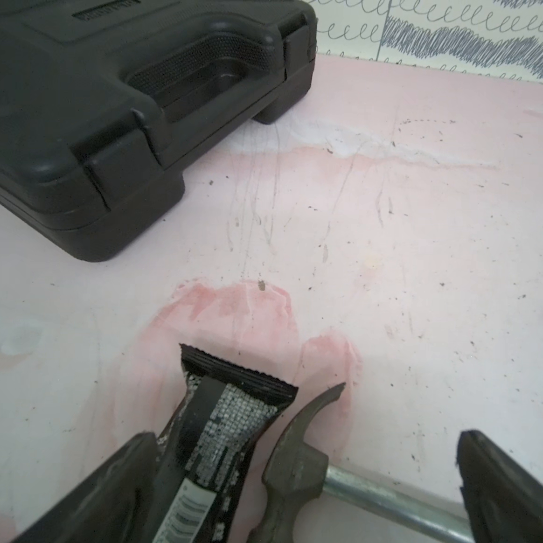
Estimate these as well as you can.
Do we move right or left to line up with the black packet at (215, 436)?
left
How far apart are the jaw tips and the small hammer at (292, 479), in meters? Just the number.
0.030
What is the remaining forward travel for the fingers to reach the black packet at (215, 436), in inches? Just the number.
0.6
